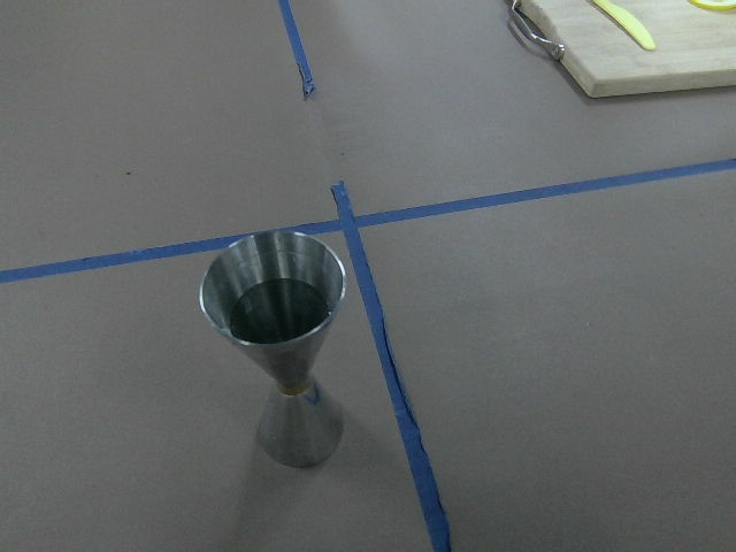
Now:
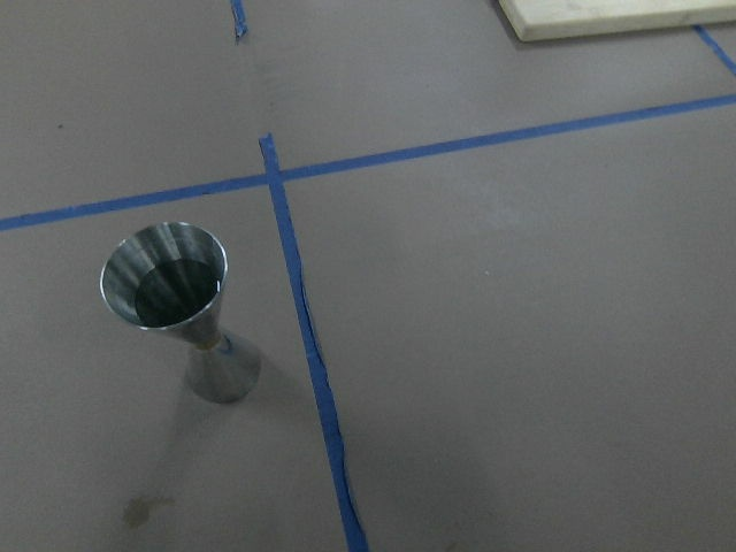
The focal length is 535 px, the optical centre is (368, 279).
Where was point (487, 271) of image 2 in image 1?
[588, 322]
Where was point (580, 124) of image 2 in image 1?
[664, 174]
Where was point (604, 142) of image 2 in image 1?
[692, 191]
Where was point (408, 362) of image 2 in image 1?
[512, 422]
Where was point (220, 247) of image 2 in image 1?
[337, 263]
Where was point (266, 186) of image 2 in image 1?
[340, 232]
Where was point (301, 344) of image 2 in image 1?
[388, 399]
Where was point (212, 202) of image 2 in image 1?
hidden
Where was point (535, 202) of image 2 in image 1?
[630, 251]
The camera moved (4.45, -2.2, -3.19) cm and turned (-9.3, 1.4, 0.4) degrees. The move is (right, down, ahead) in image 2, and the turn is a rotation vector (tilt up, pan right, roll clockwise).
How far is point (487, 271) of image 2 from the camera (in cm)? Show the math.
Match in image 1: (588, 322)
Lens distortion: small
With the camera's turn undone = (588, 322) rotated by (9.3, -1.4, -0.4) degrees = (573, 233)
Disparity in x = 573 − 487 = 86 px
Pixels from centre = 573 − 368 = 205 px
Depth = (focal length × move right − pixels from centre × move ahead) / disparity = (535 × 4.45 − 205 × (-3.19)) / 86 = (2380.75 − (-653.95)) / 86 = 3034.7 / 86 = 35.3 cm
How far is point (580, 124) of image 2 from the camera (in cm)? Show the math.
Match in image 1: (664, 174)
Lens distortion: small
With the camera's turn undone = (664, 174) rotated by (9.3, -1.4, -0.4) degrees = (659, 80)
Disparity in x = 659 − 580 = 79 px
Pixels from centre = 659 − 368 = 291 px
Depth = (focal length × move right − pixels from centre × move ahead) / disparity = (535 × 4.45 − 291 × (-3.19)) / 79 = (2380.75 − (-928.29)) / 79 = 3309.04 / 79 = 41.9 cm
